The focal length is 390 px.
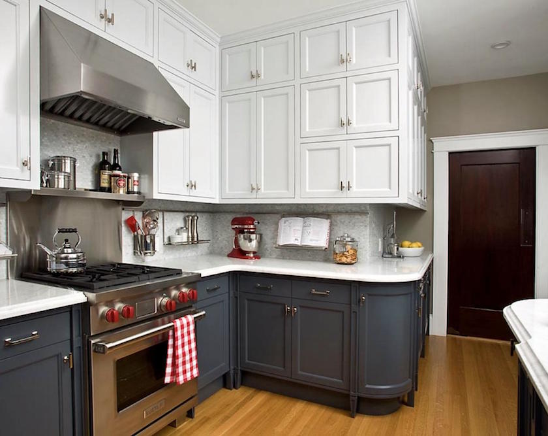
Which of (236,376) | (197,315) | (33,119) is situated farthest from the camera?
(236,376)

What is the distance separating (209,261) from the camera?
3008 mm

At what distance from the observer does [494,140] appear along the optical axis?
13.2ft

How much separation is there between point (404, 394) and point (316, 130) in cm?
194

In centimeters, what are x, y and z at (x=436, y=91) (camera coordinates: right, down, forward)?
(183, -142, 434)

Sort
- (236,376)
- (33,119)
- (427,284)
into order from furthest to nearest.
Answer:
(427,284)
(236,376)
(33,119)

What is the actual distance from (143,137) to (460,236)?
3.42m

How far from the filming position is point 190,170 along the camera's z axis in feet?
9.59

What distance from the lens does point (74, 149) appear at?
93.9 inches

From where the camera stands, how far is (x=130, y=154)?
8.77 ft

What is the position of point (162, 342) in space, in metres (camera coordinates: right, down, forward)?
(-0.61, 0.68, 2.12)

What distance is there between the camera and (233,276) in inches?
112

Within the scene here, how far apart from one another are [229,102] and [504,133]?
9.31 ft

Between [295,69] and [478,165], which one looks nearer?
[295,69]

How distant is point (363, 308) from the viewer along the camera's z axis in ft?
7.94

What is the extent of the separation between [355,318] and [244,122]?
5.79 ft

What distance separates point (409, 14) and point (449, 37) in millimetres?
696

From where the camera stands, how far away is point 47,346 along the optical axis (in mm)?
1606

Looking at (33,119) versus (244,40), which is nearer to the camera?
(33,119)

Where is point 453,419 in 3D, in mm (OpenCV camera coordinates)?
(1134, 1268, 2439)

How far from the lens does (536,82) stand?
393cm

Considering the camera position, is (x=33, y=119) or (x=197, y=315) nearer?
(x=33, y=119)

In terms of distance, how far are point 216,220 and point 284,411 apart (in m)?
1.79
